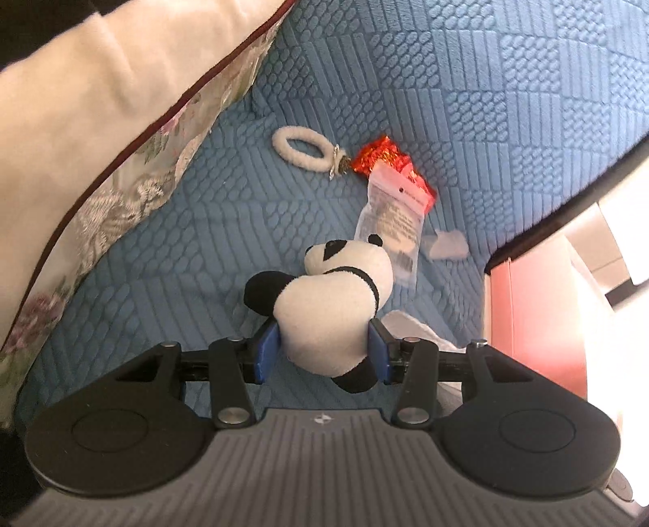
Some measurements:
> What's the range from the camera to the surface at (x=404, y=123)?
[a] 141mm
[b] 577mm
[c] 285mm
c
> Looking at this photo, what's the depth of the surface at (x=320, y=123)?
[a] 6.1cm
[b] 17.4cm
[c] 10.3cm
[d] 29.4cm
d
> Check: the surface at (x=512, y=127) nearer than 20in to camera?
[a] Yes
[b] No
a
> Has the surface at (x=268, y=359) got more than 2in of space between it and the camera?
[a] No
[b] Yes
b
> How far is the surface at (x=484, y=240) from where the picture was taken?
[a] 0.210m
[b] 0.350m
b
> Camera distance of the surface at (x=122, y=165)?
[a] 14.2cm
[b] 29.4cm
a
